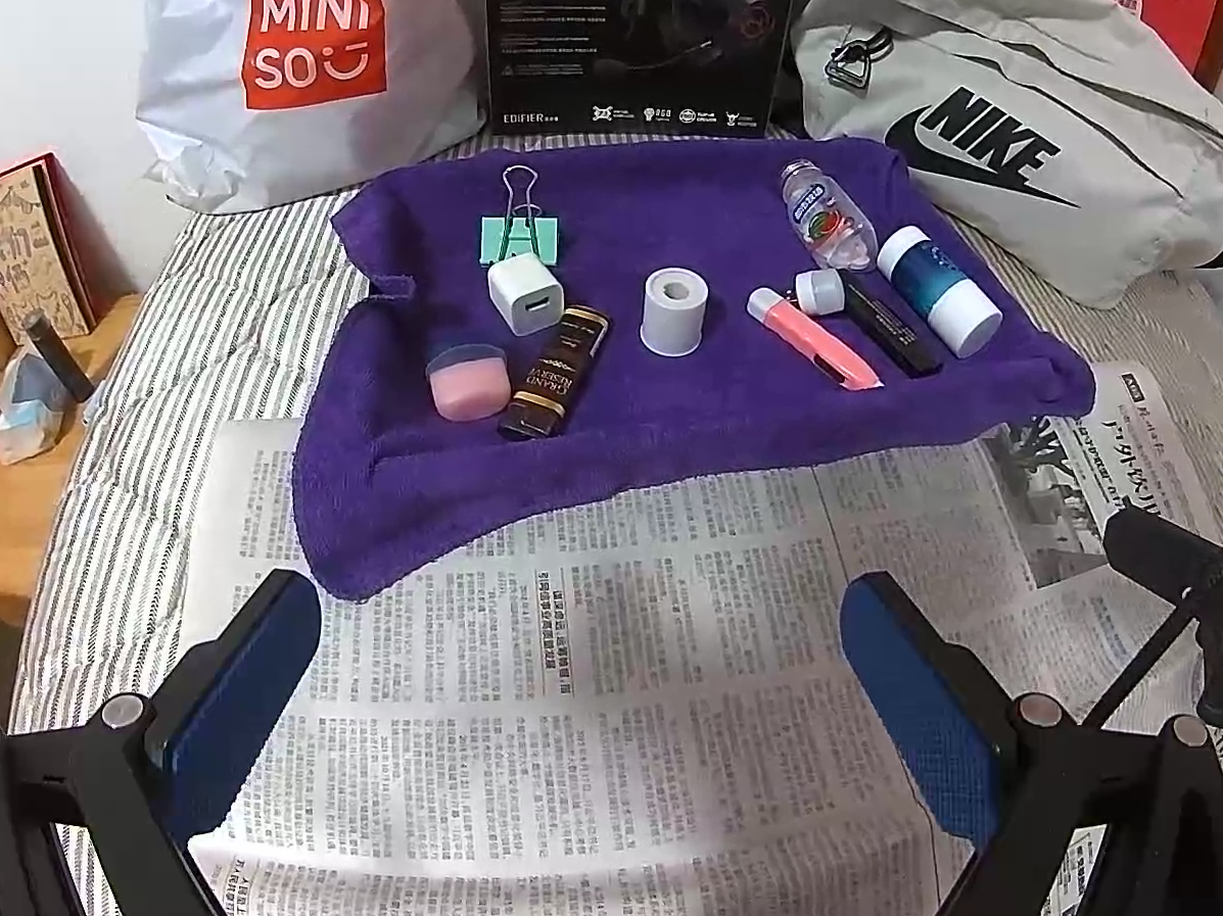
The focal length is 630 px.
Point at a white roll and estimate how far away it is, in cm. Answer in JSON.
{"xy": [676, 310], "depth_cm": 27.5}
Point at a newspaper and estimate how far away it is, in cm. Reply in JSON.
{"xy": [591, 760], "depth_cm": 18.6}
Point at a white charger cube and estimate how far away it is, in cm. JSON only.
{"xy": [524, 294], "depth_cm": 28.4}
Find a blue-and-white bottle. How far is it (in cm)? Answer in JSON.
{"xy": [937, 291], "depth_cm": 29.2}
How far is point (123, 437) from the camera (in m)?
0.265
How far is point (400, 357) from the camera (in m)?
0.267
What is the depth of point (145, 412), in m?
0.275
